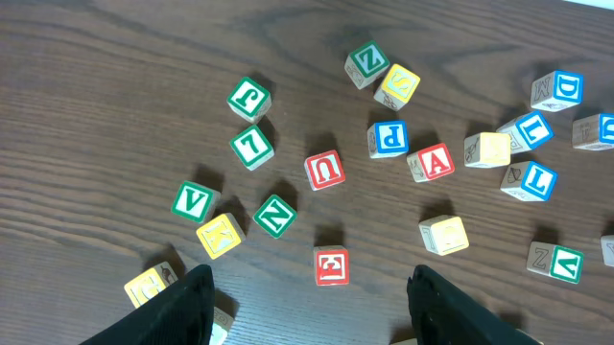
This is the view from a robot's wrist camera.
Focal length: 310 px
Distance of the surface at (578, 159) relative to the surface at (540, 106)? Tell me briefly.
Approximately 7.2 centimetres.

Distance of the surface at (575, 279) from the lens? Tell me briefly.
Estimated at 28.9 centimetres.

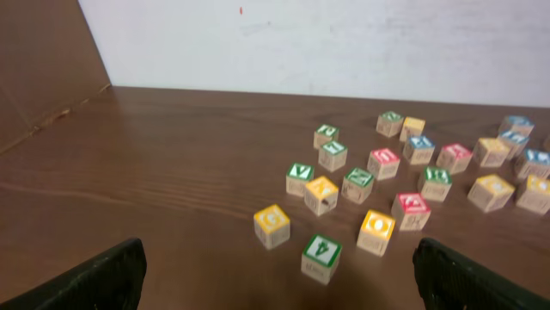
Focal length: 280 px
Distance of the surface at (174, 179) relative to the surface at (194, 206)? Tell me briefly.
Approximately 6.7 centimetres.

Distance of the surface at (174, 179) from the lens? Tell me briefly.
Estimated at 40.3 centimetres.

